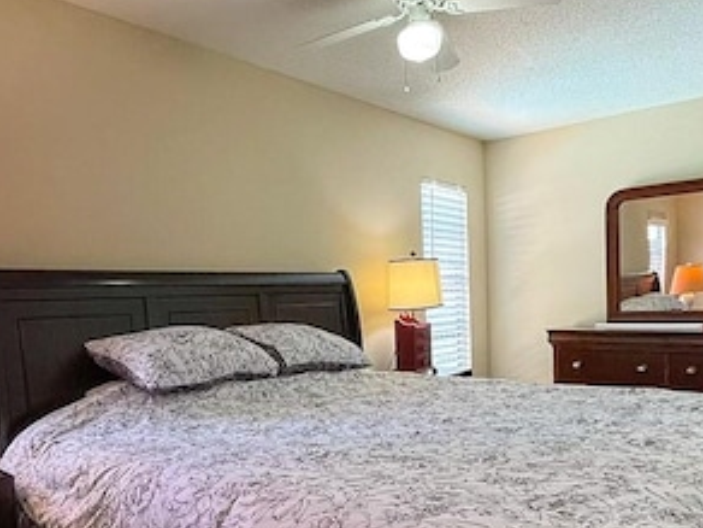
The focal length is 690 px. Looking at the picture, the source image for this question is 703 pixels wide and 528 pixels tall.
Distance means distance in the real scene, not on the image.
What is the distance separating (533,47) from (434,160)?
1495 mm

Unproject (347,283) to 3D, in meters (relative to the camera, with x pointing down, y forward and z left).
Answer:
(0.13, 3.93, 0.03)

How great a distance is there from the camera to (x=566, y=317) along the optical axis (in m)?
5.08

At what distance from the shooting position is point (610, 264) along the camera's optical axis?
4.84 meters

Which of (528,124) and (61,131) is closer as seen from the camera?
(61,131)

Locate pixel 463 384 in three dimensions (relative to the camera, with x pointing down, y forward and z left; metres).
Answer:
(0.53, 2.91, -0.47)

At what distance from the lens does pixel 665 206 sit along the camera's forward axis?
4.63 m

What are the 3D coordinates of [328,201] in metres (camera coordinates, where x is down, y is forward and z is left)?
(-0.34, 4.04, 0.14)

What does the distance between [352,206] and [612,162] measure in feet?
6.36

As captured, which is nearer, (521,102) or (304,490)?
(304,490)

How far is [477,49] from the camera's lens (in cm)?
352

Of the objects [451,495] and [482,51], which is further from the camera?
[482,51]

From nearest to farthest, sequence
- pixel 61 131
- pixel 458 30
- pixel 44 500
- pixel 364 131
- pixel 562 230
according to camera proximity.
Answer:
pixel 44 500 < pixel 61 131 < pixel 458 30 < pixel 364 131 < pixel 562 230

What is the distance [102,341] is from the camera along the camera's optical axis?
2.61 metres

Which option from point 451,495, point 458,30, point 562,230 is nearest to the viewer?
point 451,495

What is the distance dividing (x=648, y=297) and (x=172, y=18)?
3.42 meters

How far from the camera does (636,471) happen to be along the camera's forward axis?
4.92 feet

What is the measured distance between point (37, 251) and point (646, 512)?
2.31 metres

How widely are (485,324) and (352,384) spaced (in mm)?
2750

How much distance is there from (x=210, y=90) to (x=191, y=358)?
145 cm

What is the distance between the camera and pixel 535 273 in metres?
5.25

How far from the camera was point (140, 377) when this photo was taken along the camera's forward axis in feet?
7.93

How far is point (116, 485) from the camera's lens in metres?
1.71
